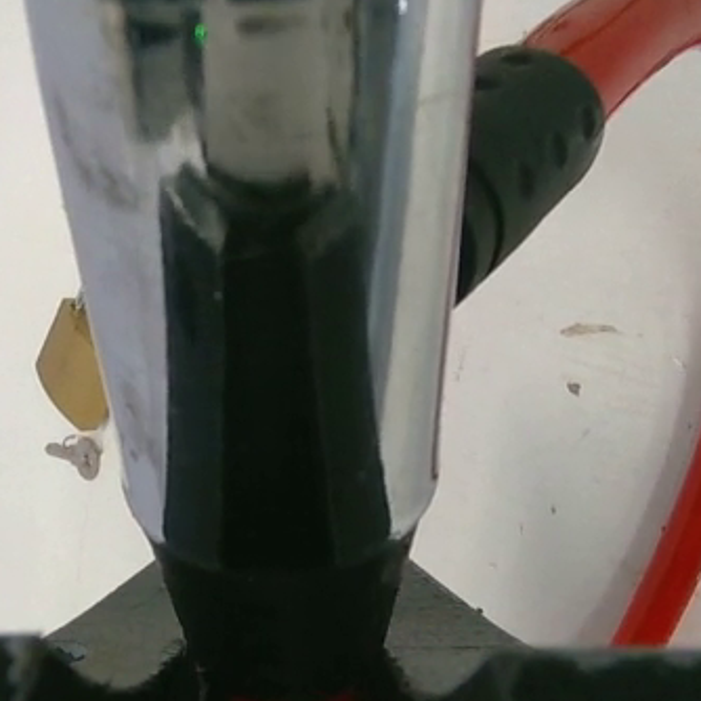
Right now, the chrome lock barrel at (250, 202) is 10.4 centimetres from the gripper tips.
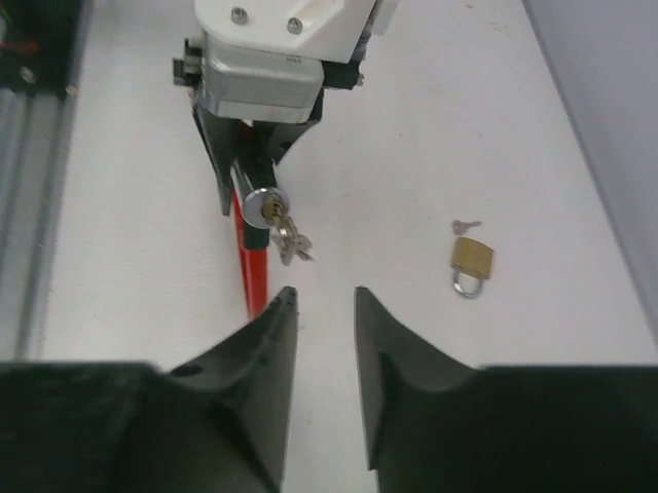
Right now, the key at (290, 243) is 5.1 centimetres from the gripper tips.
